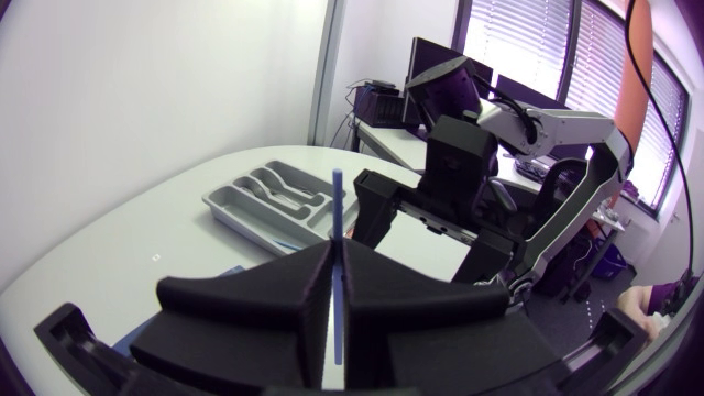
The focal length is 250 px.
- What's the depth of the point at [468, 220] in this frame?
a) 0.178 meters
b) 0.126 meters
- a
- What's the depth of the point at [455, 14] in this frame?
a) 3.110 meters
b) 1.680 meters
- b
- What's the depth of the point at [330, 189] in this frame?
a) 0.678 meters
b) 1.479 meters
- a
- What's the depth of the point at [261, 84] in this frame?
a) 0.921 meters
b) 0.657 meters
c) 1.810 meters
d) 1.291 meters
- a
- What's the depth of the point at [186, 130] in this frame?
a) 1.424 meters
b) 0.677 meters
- b
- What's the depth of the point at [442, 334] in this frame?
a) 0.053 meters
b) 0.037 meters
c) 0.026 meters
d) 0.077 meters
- b
